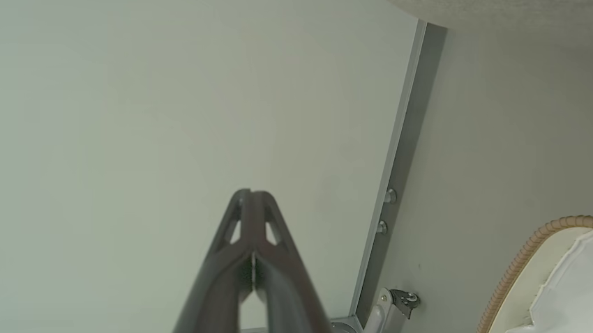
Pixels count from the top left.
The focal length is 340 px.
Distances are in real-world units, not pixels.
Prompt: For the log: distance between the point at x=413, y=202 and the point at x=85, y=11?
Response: The point at x=85, y=11 lies at a distance from the point at x=413, y=202 of about 77.9 centimetres.

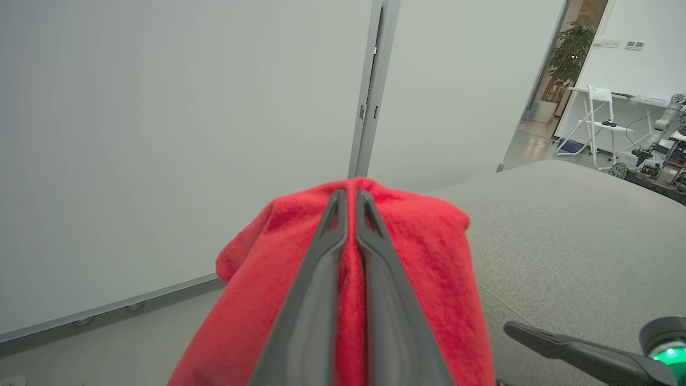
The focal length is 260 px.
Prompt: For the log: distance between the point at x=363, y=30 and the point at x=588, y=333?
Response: The point at x=588, y=333 lies at a distance from the point at x=363, y=30 of about 67.4 centimetres.

